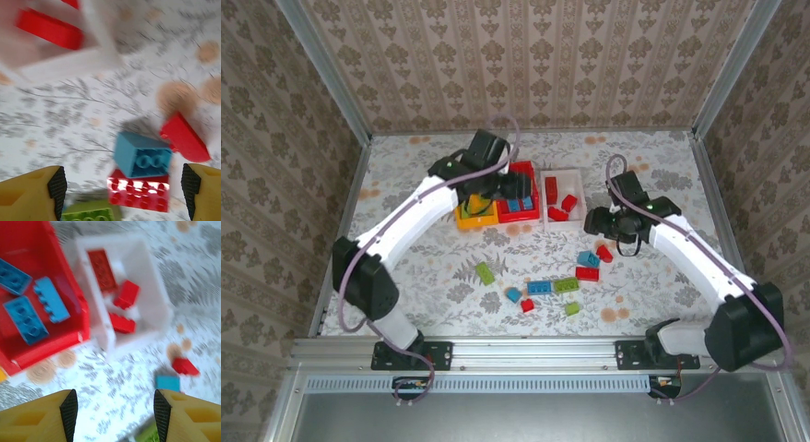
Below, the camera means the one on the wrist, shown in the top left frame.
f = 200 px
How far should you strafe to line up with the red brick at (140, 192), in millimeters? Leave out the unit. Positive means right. +19
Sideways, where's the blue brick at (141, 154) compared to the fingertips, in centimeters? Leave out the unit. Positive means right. +1.9
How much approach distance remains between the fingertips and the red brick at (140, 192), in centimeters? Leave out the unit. 7.5
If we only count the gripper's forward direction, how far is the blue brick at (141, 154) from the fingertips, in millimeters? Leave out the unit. 83
